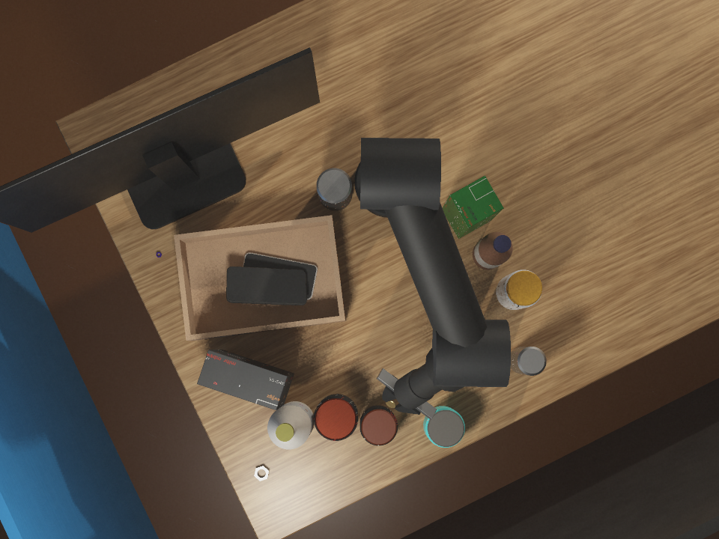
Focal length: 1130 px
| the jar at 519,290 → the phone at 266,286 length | 0.48 metres |
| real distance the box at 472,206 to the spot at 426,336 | 0.31 metres |
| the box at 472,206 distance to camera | 2.00 metres |
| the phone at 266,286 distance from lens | 2.15 metres |
